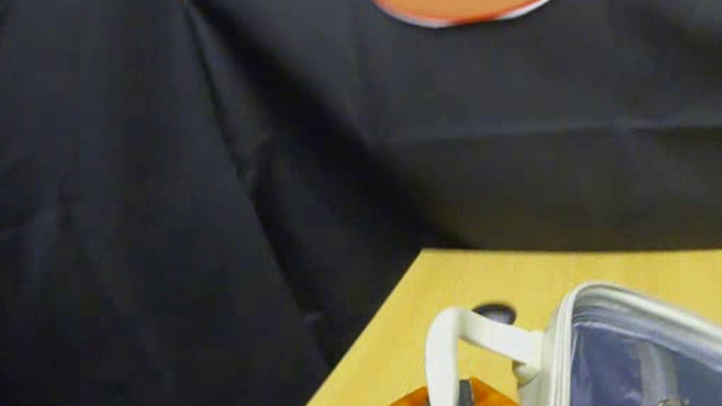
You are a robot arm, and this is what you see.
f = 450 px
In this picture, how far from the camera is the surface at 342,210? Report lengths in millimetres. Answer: roughly 608 millimeters
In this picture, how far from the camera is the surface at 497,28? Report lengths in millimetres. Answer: roughly 417 millimeters
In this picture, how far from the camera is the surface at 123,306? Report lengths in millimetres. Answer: roughly 507 millimeters
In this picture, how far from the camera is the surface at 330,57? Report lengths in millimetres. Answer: roughly 509 millimeters
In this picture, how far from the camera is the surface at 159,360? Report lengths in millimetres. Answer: roughly 535 millimeters
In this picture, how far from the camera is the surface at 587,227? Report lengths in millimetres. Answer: roughly 462 millimeters
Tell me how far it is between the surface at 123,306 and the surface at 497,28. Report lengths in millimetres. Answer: roughly 589 millimeters
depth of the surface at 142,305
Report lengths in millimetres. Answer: roughly 520 millimeters
